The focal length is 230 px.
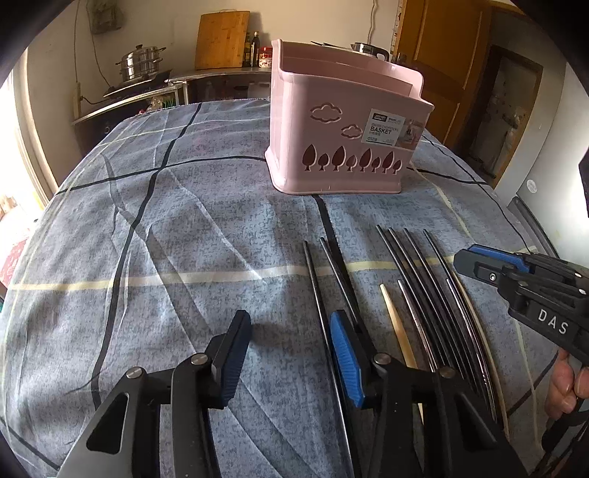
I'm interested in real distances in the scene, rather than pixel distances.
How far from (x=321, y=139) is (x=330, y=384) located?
6.99 inches

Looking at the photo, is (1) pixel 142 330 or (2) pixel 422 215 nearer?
(1) pixel 142 330

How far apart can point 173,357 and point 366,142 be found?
21.8 cm

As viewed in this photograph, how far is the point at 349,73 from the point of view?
0.501 ft

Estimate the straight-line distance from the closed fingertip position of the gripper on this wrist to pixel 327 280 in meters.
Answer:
0.04

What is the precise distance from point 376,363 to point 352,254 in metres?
0.10

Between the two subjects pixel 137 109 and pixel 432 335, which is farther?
pixel 137 109

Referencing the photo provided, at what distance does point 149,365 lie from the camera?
0.323 ft

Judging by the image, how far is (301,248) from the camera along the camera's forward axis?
0.526 ft

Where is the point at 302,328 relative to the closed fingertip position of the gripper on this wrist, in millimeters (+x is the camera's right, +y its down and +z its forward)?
(6, 6, -6)

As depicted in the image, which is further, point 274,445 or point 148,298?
point 148,298

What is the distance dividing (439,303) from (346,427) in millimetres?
111

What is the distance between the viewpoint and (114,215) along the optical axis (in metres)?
0.16

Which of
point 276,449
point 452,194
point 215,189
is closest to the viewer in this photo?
point 276,449

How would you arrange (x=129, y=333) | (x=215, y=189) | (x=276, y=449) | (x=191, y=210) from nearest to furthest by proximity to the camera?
(x=276, y=449)
(x=129, y=333)
(x=191, y=210)
(x=215, y=189)

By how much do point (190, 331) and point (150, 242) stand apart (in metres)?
0.08

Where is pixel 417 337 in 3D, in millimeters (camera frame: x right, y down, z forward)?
(83, 53, 126)

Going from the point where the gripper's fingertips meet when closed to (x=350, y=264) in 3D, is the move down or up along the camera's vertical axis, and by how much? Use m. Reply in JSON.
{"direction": "up", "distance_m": 0.030}

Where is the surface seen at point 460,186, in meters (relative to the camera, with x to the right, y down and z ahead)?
(0.262, -0.111, 0.267)

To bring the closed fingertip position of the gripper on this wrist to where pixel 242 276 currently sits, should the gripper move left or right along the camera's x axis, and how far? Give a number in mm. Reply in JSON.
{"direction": "left", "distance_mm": 31}

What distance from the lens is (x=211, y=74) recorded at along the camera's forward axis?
78.2 centimetres

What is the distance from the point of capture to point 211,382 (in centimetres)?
6.7

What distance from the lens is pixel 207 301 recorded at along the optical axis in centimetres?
12.8

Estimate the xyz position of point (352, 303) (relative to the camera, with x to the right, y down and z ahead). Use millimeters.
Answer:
(38, 29, 137)

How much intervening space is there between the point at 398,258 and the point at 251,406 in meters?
0.14

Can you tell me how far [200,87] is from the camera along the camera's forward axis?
1.00m

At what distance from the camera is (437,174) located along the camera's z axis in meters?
0.27
